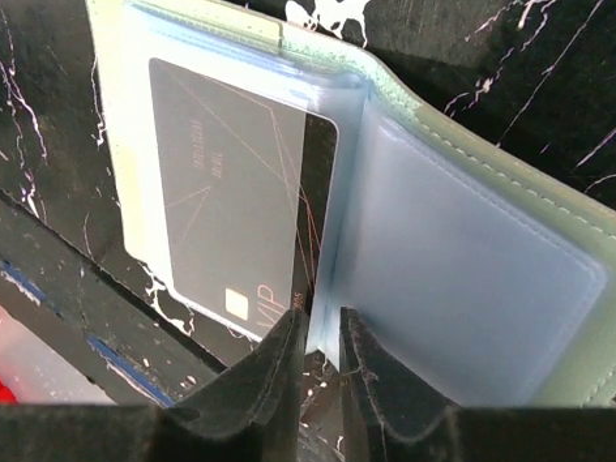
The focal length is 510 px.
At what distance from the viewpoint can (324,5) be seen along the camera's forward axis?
0.117 m

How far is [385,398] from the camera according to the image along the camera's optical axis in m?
0.082

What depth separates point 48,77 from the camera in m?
0.187

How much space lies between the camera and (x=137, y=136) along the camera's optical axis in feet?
0.516

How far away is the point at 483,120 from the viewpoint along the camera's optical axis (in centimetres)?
11.0

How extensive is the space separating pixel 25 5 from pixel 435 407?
0.180 m

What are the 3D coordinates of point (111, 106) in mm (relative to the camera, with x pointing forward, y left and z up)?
(167, 63, 40)

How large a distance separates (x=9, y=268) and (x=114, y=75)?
21.1cm

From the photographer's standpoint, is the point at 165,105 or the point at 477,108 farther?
the point at 165,105

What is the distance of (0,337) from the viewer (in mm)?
409

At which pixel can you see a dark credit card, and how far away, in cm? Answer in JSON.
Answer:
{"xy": [234, 199], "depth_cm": 14.2}

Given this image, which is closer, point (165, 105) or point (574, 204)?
point (574, 204)

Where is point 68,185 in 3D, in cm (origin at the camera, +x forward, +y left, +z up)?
(22.1, 10.2, 1.9)

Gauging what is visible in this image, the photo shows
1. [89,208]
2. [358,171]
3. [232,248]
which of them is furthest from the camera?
[89,208]

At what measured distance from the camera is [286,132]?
12.1cm

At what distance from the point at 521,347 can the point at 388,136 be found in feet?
0.186

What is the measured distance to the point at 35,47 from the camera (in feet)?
0.598

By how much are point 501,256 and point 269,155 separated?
59 millimetres
